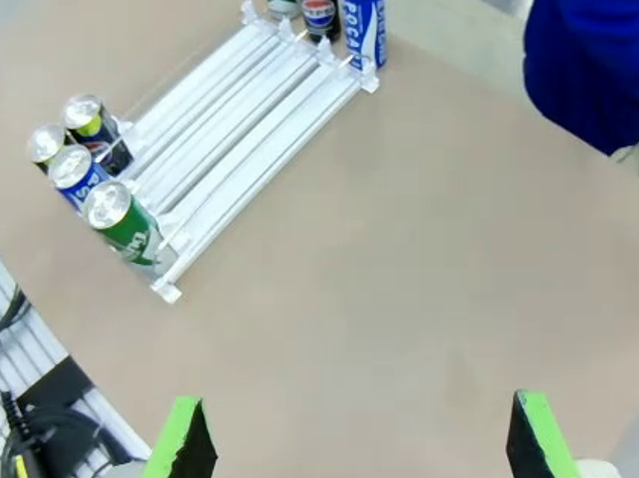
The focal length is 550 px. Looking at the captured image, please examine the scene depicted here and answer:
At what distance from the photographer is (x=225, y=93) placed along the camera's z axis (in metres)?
0.72

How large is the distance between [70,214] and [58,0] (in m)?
0.50

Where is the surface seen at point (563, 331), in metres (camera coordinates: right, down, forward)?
(0.256, 0.099, 0.537)

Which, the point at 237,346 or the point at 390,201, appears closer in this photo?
the point at 237,346

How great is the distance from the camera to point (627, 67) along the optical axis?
554mm

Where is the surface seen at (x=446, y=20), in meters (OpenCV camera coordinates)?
(0.470, -0.828, 1.935)

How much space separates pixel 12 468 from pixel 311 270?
52.6 centimetres

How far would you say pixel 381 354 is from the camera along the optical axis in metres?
0.56

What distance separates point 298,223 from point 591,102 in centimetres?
46.8

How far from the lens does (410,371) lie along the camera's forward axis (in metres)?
0.54

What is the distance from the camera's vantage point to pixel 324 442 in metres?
0.53

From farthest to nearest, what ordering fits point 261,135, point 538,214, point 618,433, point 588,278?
point 261,135 → point 538,214 → point 588,278 → point 618,433

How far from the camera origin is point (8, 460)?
67.1cm

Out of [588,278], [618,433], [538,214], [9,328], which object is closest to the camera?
[618,433]

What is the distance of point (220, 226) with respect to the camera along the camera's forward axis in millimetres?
637

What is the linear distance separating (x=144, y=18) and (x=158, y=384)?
1.920ft

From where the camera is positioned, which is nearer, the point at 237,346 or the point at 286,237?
the point at 237,346

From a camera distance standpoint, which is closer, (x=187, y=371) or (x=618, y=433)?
(x=618, y=433)

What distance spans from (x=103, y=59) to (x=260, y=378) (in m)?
0.56

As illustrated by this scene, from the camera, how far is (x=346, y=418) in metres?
0.53

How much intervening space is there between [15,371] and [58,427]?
131 mm

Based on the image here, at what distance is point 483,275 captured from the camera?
57.6cm

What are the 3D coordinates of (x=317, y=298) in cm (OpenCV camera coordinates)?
(-0.2, 6.3, 59.0)
